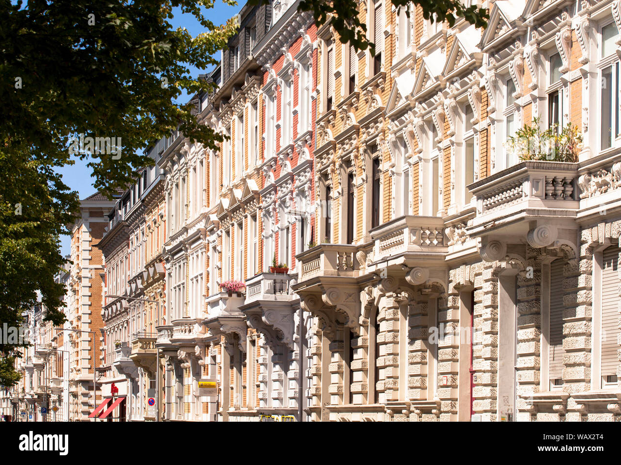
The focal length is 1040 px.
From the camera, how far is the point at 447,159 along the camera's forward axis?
2353 centimetres

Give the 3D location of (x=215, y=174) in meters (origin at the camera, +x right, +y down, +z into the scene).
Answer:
(-4.44, -2.68, 48.32)

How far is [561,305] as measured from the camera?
713 inches

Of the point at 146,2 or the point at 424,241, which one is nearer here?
the point at 146,2

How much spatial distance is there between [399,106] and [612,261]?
33.7ft

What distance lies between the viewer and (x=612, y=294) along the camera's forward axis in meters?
16.7

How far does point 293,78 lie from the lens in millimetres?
36938

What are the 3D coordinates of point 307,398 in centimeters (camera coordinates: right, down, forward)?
(-9, 524, 3288)

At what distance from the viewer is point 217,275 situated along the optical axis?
46628mm

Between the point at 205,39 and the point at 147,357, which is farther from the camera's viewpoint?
the point at 147,357

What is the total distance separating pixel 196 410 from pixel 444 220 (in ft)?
96.3

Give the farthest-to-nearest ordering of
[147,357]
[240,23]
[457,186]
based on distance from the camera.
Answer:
1. [147,357]
2. [240,23]
3. [457,186]

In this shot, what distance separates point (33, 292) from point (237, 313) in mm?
8667

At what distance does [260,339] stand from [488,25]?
1967cm

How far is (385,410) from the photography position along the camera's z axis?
2636cm

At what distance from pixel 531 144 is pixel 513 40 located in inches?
113

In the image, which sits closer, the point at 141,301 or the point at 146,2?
the point at 146,2

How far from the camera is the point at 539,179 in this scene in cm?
1751

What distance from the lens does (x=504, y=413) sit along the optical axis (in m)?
19.7

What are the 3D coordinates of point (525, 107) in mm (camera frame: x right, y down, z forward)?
(4070, -2377, 19700)

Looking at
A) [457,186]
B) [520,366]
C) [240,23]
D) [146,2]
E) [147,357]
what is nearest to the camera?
[146,2]

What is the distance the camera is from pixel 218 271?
46.5 metres
